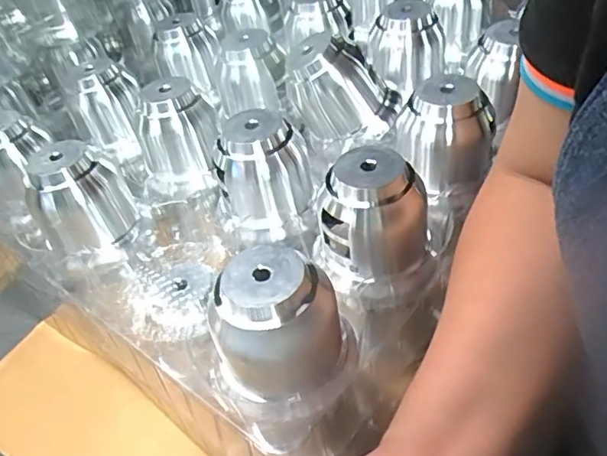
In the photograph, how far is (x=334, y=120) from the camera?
1.533ft

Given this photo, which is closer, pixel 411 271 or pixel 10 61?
pixel 411 271

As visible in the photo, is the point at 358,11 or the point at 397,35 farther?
the point at 358,11

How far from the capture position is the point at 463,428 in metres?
0.269

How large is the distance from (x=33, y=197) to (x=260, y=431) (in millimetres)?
244

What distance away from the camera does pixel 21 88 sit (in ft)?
1.992

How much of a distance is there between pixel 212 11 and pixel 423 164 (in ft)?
1.609

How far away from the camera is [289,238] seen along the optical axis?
433 millimetres

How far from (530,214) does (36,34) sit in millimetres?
572

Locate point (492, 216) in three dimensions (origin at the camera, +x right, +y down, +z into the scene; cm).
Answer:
(11.0, -0.7, 31.3)

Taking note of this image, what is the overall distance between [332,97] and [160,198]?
18.3cm

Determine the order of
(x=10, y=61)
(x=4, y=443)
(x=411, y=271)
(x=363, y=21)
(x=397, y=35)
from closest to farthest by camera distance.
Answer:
(x=411, y=271) → (x=4, y=443) → (x=397, y=35) → (x=10, y=61) → (x=363, y=21)

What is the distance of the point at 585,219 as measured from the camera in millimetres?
194

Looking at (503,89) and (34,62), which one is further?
(34,62)

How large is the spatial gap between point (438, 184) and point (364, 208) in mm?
108

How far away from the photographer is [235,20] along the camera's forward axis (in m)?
0.648

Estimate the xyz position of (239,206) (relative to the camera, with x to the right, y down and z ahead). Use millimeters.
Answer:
(-50, -17, 425)

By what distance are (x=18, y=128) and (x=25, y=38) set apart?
0.596ft

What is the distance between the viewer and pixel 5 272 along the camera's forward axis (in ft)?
1.891

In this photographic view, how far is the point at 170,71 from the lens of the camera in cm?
62.9

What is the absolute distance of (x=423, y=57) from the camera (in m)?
0.519

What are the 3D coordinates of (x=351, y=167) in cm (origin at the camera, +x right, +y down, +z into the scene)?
(3.1, -3.9, 35.2)

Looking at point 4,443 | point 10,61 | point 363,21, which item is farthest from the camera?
point 363,21
